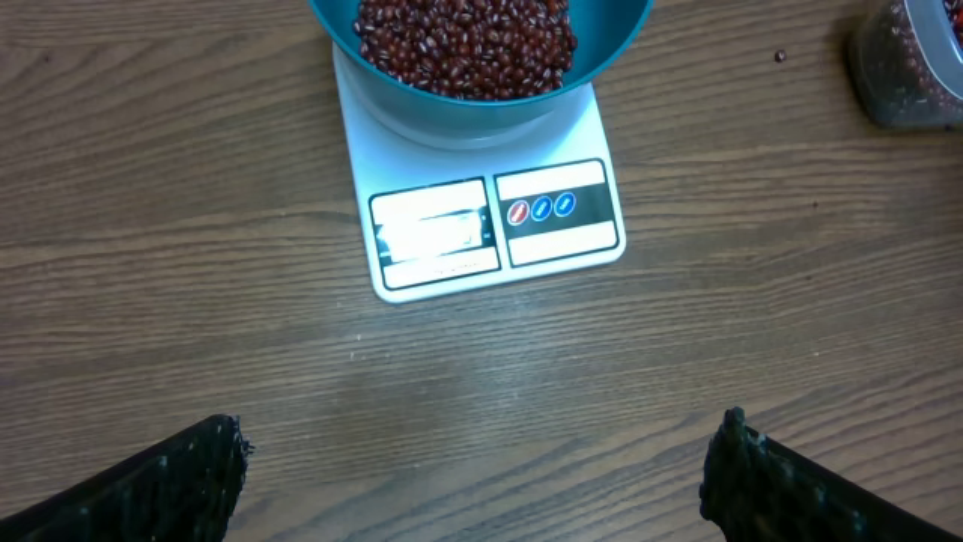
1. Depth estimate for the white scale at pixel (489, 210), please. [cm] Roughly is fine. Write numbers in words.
Twenty-nine centimetres.
